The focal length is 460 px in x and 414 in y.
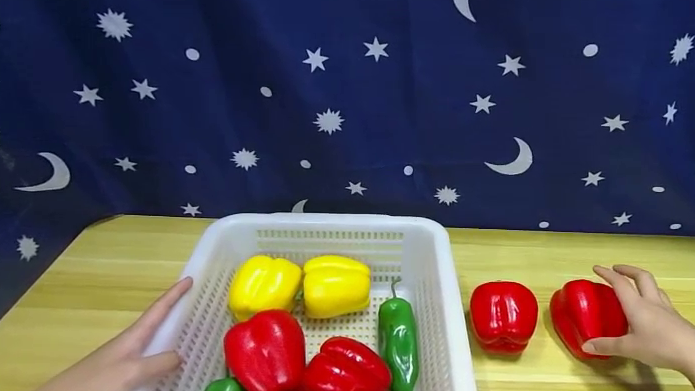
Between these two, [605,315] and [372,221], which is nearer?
[605,315]

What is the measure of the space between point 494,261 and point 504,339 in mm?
192

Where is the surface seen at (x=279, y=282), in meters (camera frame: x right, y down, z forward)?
(-0.072, 0.105, 0.504)

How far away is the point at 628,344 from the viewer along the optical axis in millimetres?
384

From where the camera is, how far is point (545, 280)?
0.577 m

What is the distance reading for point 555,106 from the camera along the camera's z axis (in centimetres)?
51.2

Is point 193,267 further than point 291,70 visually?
No

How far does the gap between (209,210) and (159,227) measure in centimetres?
7.8

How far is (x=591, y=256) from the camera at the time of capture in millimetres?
617

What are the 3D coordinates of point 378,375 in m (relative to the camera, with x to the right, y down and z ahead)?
(0.028, 0.182, 0.410)

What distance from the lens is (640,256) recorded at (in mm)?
604

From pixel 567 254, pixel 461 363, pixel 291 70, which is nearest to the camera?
pixel 461 363

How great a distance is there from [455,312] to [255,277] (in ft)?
0.717

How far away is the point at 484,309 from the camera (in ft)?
1.542

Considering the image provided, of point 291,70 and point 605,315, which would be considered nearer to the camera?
point 605,315

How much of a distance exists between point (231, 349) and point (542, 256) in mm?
434

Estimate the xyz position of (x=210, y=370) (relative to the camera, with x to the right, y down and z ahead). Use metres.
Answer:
(-0.131, 0.187, 0.456)

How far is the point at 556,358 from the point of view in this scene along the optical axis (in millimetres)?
468

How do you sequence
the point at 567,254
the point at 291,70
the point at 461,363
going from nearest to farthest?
the point at 461,363 → the point at 291,70 → the point at 567,254

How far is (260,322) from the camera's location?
44.4 cm

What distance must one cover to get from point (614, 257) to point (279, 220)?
46.8 cm

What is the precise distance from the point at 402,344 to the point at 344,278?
102mm

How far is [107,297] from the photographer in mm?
583
